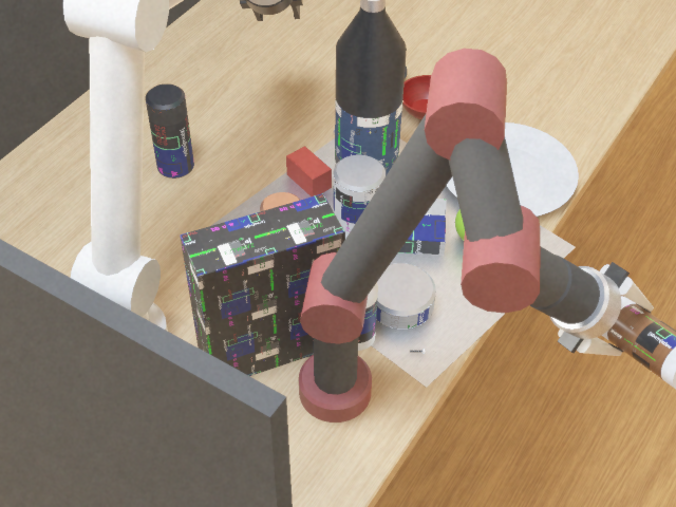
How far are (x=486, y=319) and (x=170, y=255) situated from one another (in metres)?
0.422

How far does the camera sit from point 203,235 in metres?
1.081

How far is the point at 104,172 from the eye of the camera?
1054 mm

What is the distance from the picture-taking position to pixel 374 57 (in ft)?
4.011

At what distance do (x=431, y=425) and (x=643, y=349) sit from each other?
123.1cm

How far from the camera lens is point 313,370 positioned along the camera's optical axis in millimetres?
1174

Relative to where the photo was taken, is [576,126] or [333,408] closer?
[333,408]

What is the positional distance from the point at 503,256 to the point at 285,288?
354mm

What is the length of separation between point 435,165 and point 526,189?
580 mm

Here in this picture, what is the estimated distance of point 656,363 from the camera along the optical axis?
98.3cm

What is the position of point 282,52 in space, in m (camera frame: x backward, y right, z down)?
(-1.627, -0.089, -0.324)

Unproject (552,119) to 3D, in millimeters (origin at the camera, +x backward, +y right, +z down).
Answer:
(-1523, 324, -201)

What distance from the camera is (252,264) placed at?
3.491 feet

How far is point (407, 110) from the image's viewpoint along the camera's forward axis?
4.923ft

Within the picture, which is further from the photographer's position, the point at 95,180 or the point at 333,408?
the point at 333,408

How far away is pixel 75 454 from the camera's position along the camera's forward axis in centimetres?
98.6

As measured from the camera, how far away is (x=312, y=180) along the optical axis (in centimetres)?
138.1

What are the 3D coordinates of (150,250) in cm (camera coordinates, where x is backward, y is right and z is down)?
(-134.2, -24.9, -0.4)

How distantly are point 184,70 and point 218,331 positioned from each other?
614mm

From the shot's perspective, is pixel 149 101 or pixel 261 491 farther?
pixel 149 101

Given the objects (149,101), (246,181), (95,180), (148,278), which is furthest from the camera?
(246,181)

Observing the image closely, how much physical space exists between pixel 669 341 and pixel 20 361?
0.610 m

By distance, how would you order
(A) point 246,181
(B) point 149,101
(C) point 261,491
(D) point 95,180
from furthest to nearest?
(A) point 246,181 → (B) point 149,101 → (D) point 95,180 → (C) point 261,491
